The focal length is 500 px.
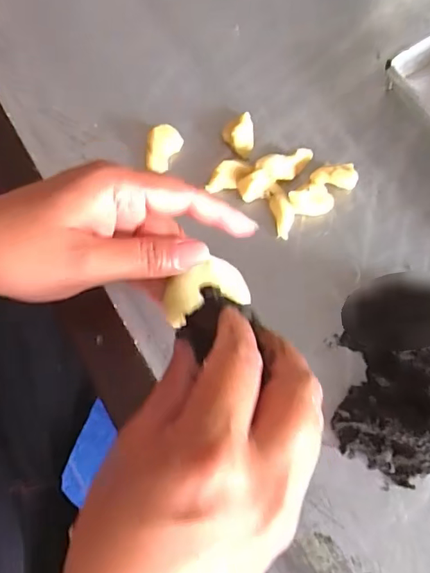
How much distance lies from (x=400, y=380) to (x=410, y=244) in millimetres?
101

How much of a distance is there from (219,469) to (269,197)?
0.224 metres

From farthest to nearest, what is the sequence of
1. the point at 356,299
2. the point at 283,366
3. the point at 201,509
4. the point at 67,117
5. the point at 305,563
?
the point at 67,117 > the point at 356,299 > the point at 305,563 > the point at 283,366 > the point at 201,509

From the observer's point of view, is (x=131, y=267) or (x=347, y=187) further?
(x=347, y=187)

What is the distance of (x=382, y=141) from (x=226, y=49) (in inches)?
5.63

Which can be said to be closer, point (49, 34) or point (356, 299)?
point (356, 299)

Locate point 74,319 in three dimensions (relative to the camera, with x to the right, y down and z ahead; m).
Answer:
(-0.090, 0.021, 0.319)

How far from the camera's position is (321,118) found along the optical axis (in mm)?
385

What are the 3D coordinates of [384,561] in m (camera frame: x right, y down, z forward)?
(0.096, 0.155, 0.288)

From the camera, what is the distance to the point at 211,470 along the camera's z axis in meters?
0.177

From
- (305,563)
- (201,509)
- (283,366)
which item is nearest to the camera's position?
(201,509)

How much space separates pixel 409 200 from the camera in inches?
14.49

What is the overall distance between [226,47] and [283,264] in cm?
18.7

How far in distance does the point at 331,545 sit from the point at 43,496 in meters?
0.261

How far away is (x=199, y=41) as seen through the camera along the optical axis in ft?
1.325

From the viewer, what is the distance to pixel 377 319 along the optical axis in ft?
1.039

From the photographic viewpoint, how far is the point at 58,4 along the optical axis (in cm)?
41.4

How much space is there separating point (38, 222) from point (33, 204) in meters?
0.010

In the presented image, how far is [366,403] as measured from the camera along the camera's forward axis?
0.304 m

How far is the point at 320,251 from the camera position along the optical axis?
1.149 feet

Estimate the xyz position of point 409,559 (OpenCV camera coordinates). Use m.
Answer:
(0.109, 0.154, 0.288)

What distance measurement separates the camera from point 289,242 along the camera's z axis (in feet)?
1.153

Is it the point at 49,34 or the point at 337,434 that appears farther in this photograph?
the point at 49,34
